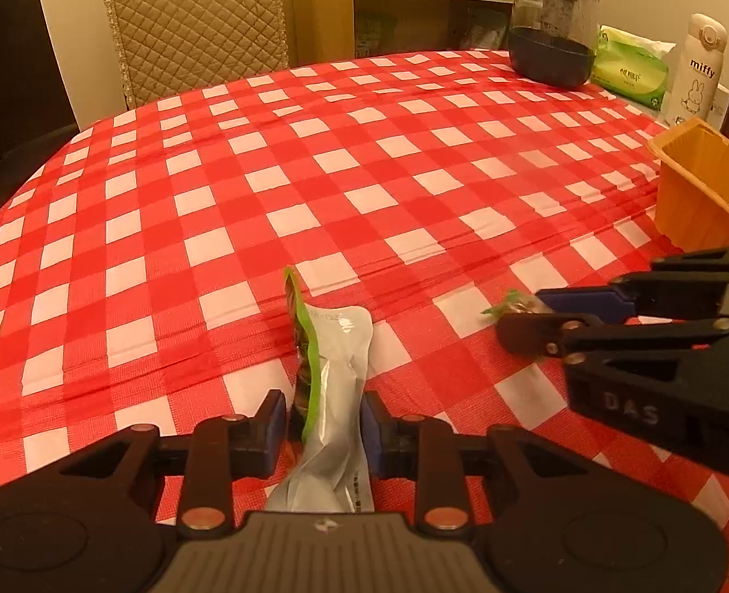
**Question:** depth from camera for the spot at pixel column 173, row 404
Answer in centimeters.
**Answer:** 16.5 cm

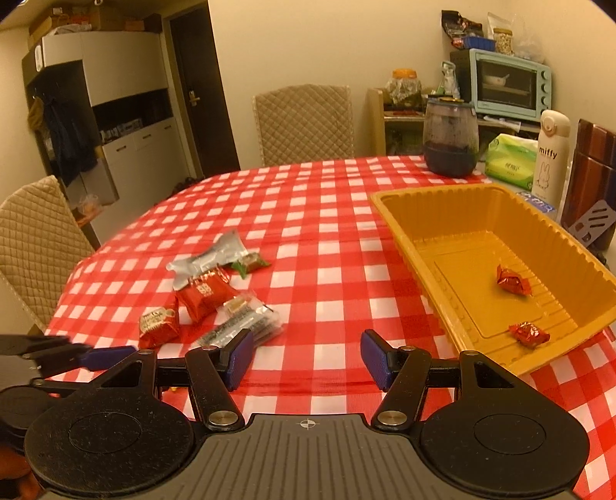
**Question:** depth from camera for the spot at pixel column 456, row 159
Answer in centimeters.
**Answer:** 49.7 cm

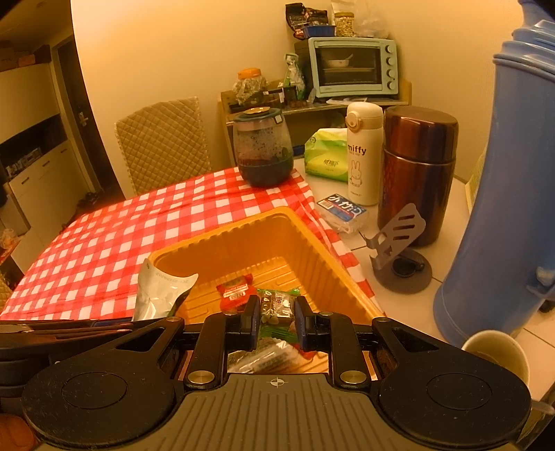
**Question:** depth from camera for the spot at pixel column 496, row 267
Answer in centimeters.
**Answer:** 16.5 cm

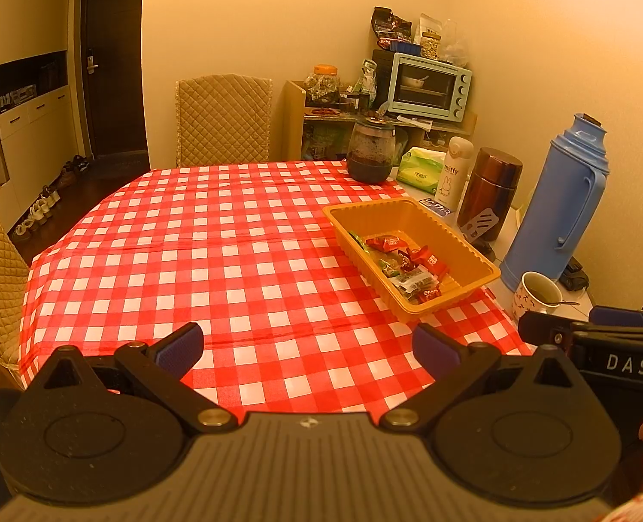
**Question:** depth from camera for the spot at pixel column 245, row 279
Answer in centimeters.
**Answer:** 49.6 cm

